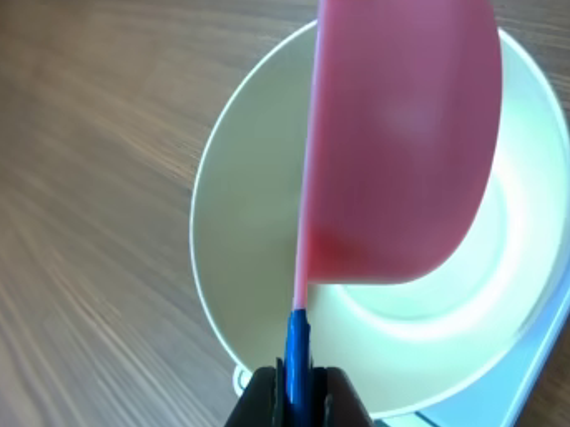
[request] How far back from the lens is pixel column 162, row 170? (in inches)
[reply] 17.5 inches
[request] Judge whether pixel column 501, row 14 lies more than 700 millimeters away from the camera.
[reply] No
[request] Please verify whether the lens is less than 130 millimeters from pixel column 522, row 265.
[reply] No
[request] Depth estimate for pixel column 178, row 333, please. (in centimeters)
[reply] 39.9 centimeters
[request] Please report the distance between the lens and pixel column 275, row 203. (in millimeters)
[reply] 287 millimeters
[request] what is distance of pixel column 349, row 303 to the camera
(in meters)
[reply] 0.285 meters
